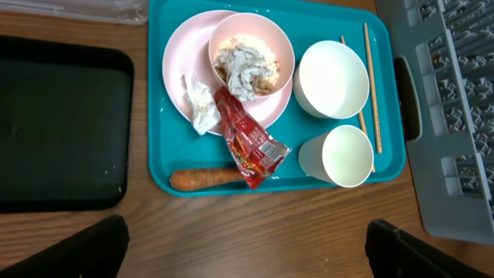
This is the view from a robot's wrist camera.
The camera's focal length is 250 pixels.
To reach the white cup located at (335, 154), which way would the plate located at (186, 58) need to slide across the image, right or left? right
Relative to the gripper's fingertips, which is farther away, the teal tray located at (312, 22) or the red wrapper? the teal tray
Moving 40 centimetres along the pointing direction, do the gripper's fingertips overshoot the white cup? yep
